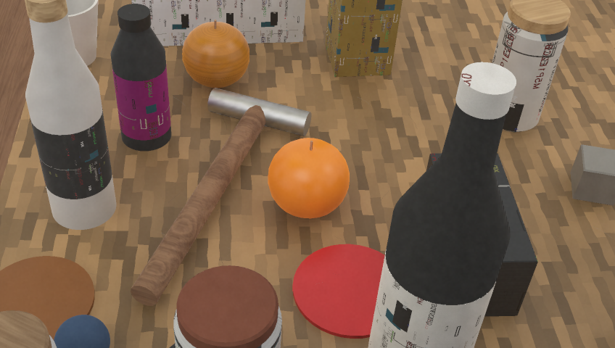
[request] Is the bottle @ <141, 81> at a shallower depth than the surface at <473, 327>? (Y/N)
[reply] N.
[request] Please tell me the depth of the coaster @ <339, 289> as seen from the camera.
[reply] 70.1 cm.
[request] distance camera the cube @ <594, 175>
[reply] 78.4 cm.
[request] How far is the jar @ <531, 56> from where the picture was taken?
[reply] 81.0 cm.
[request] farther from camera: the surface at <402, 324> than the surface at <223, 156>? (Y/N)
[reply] N.
